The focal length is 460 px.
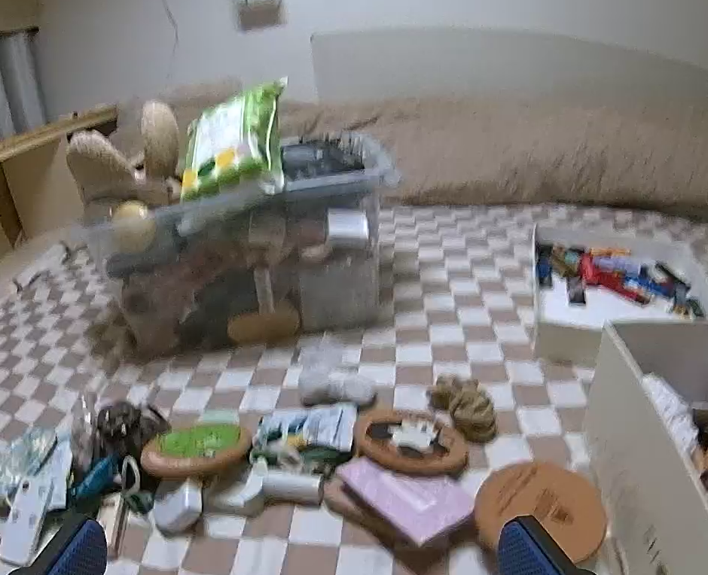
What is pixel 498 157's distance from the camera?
908 millimetres

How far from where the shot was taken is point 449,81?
1.135m

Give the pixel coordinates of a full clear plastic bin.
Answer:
(240, 260)

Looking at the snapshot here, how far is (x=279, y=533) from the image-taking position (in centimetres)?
30.4

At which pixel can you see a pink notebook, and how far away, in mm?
[410, 498], 294 mm

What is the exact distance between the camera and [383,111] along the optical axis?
1.058 metres

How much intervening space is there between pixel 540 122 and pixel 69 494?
1.043 meters

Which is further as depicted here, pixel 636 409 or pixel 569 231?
pixel 569 231

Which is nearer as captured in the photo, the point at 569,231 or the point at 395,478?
the point at 395,478

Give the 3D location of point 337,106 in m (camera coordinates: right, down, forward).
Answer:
(-0.032, -0.448, 1.084)

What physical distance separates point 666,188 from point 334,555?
954 millimetres

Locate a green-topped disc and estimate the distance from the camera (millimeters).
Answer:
[200, 445], 350 millimeters

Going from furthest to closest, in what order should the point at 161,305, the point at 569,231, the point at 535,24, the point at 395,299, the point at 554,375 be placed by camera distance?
the point at 535,24 → the point at 569,231 → the point at 395,299 → the point at 161,305 → the point at 554,375

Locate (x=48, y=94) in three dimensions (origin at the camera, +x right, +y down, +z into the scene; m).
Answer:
(-0.972, -0.713, 1.222)

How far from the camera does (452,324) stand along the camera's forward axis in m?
0.554

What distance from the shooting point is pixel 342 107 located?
107.7 cm

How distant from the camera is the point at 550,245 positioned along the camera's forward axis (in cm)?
71.0

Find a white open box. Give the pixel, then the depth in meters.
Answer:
(624, 463), 0.272 meters

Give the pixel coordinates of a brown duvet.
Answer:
(564,154)

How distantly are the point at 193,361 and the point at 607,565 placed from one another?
19.41 inches

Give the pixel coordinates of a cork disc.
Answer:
(541, 508)

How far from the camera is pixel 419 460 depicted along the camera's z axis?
0.328 meters

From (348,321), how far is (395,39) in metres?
0.891
